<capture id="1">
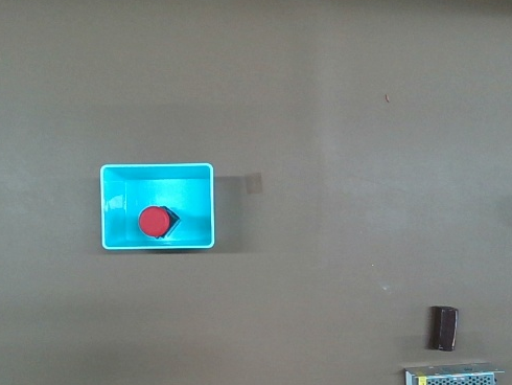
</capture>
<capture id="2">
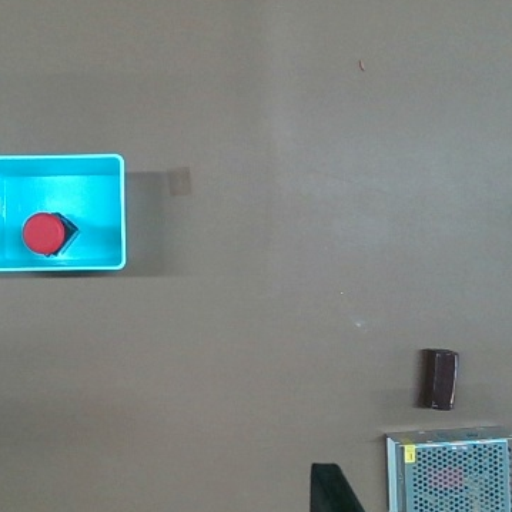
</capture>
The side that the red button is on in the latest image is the left.
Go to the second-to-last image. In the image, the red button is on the left.
